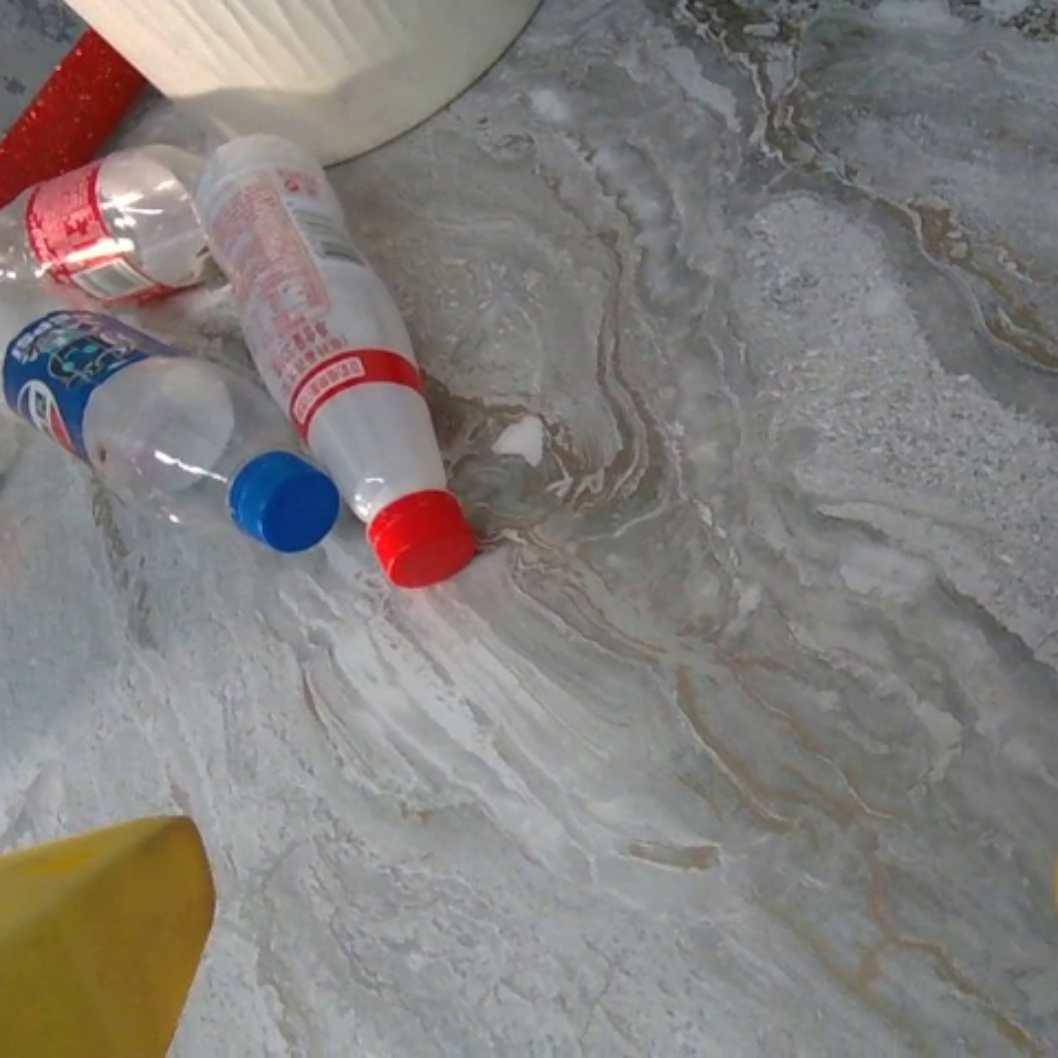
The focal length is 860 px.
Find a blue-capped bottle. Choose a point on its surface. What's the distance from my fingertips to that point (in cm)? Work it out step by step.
Where the fingertips would meet: pixel (636, 856), depth ≈ 9.3 cm
Blue-capped bottle: pixel (179, 435), depth ≈ 30.1 cm
Ahead = object depth - fingertip depth = 30.1 - 9.3 = 20.8 cm
Right of the fingertips ≈ -15.8 cm
Down from the fingertips ≈ -6.9 cm
Total distance = √(ahead² + right² + down²) = √(20.8² + (-15.8)² + (-6.9)²) = 27.0 cm
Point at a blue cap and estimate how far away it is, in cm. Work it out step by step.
Location: (283, 501)
Edges: (238, 471), (330, 532)
Size in pixels = √((330 - 238)² + (532 - 471)²) = 110 px
True size ≈ 3.5 cm
Distance = focal length × true size / size in pixels = 860 × 3.5 / 110 = 27.4 cm
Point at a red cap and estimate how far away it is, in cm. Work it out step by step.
Location: (419, 534)
Edges: (380, 560), (464, 518)
Size in pixels = √((464 - 380)² + (560 - 518)²) = 94 px
True size ≈ 2.9 cm
Distance = focal length × true size / size in pixels = 860 × 2.9 / 94 = 26.5 cm
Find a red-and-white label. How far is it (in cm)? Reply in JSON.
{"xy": [78, 252], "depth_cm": 38.9}
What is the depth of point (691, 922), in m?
0.211
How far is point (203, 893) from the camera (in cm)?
9.5
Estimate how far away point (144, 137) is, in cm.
52.3
